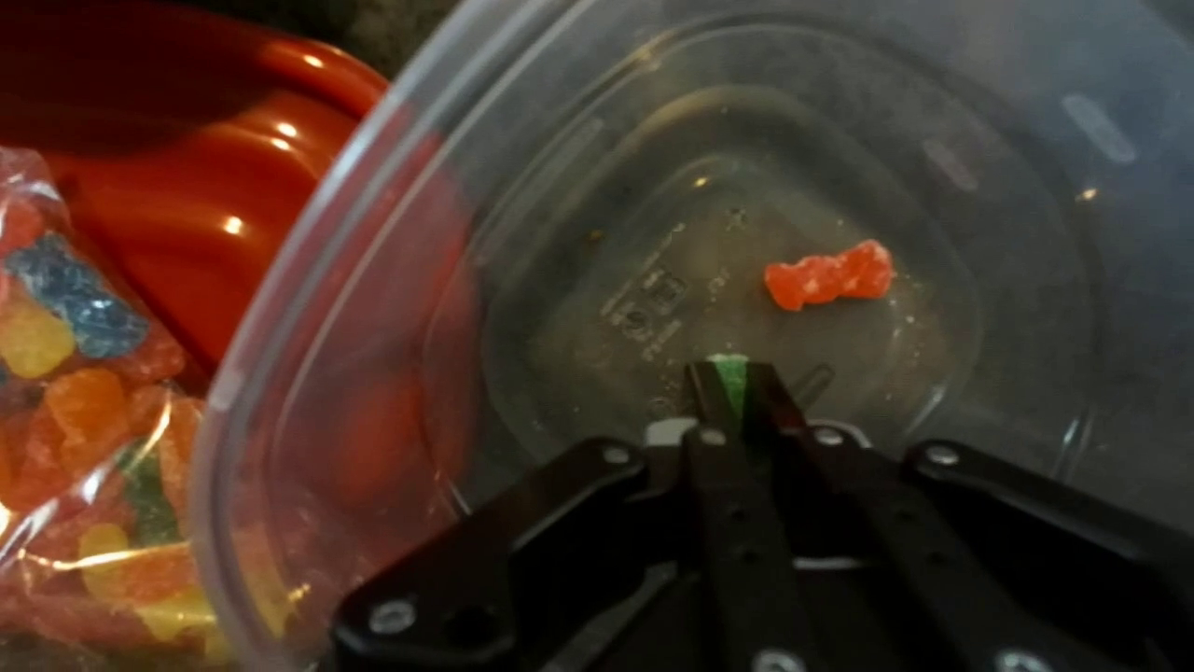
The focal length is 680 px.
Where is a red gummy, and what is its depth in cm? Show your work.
Location: (827, 276)
Opposite edges: (770, 294), (892, 264)
Apparent span = √((892 - 770)² + (294 - 264)²) = 126 px
Physical span ≈ 3.0 cm
Distance from the camera = focal length × physical span / apparent span = 680 × 3.0 / 126 = 16.2 cm
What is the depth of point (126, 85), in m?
0.15
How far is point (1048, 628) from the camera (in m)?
0.07
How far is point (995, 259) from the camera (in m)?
0.16
